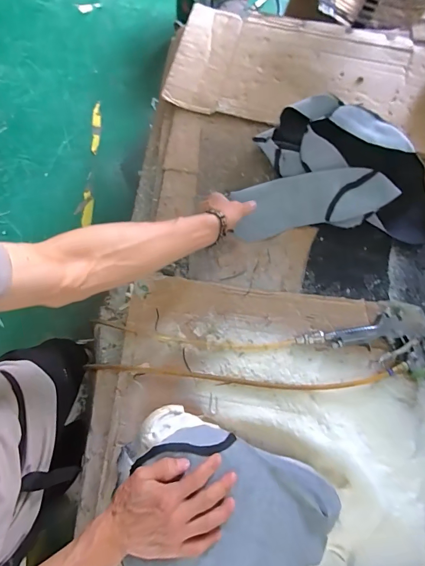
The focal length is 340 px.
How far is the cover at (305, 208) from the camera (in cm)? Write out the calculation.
Edges: (243, 218), (400, 195)
Physical size ≈ 30.4 cm
Size in pixels = √((400 − 243)² + (218 − 195)²) = 159 px
Distance from the camera = focal length × physical size / size in pixels = 340 × 30.4 / 159 = 65.0 cm
